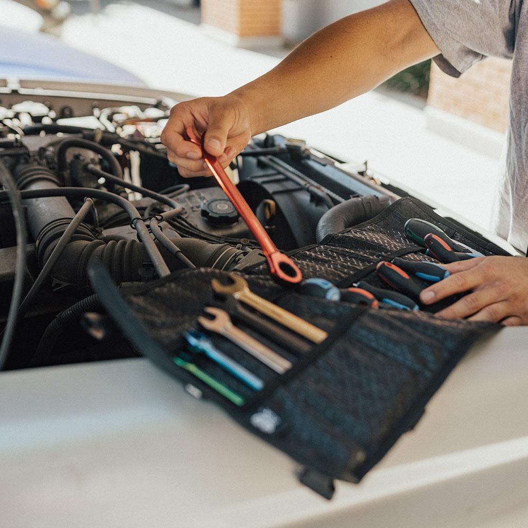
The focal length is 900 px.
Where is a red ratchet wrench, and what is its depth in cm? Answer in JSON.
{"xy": [253, 223], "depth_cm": 113.6}
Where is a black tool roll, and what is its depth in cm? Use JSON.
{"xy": [328, 375], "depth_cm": 89.4}
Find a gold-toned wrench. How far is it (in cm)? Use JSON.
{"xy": [269, 308], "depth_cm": 96.1}
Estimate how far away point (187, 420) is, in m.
0.898
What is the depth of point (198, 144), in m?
1.261
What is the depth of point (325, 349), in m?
0.919
